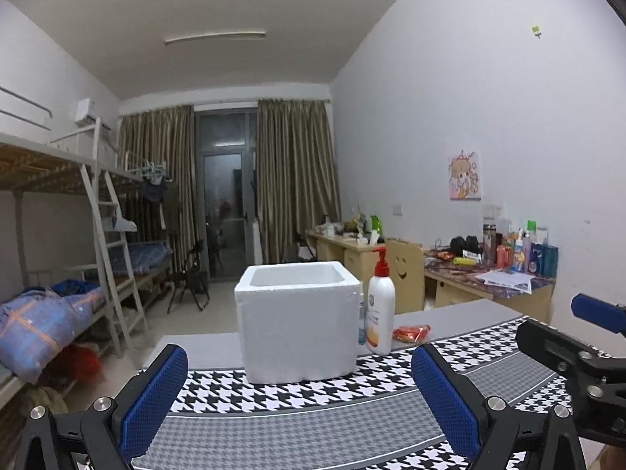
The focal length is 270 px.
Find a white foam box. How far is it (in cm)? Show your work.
Pixel: (297, 312)
Opposite edges: (238, 326), (358, 318)
Size in pixels = √((358 - 238)² + (326 - 318)²) = 120 px
Actual size ≈ 17.4 cm
Depth = focal length × actual size / size in pixels = 270 × 17.4 / 120 = 39.1 cm
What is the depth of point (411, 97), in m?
1.831
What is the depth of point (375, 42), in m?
2.139
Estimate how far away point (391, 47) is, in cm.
189.3
